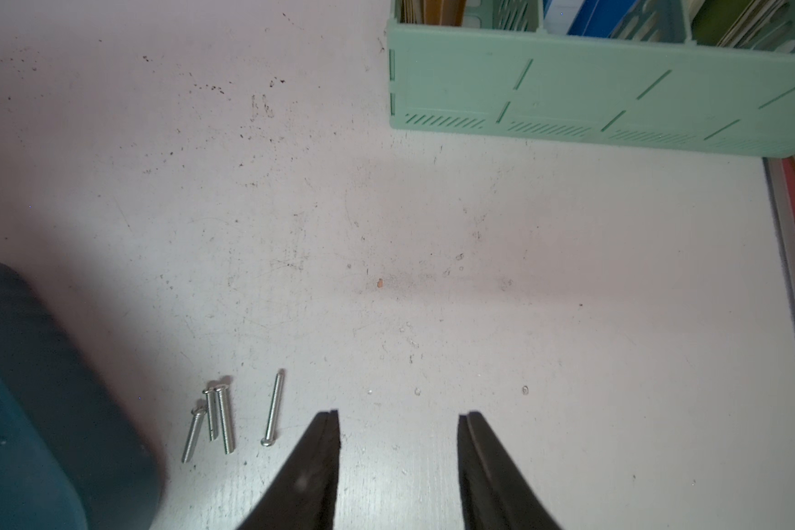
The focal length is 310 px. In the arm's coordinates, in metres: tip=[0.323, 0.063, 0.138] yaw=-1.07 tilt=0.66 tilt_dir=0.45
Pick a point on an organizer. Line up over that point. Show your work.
Organizer: pixel (643, 88)
Spot straight below the gripper: (399, 368)
Gap right in the picture ≈ 0.150 m
Gap up in the picture ≈ 0.165 m
Picture right, in the arm's axes = (cos(yaw), sin(yaw)) = (cos(-1.07), sin(-1.07)) = (0.480, -0.877)
Picture up, in the arm's axes = (-sin(yaw), cos(yaw)) = (0.877, 0.480)
Move = gap right × picture right + gap up × picture up = 0.150 × (0.480, -0.877) + 0.165 × (0.877, 0.480) = (0.217, -0.052) m
New position = tip + move = (0.323, 0.063) + (0.217, -0.052) = (0.540, 0.011) m
Length of the move = √(0.217² + (-0.052)²) = 0.223 m
Lined up already (within 0.02 m)? 0.223 ≥ 0.02, so no
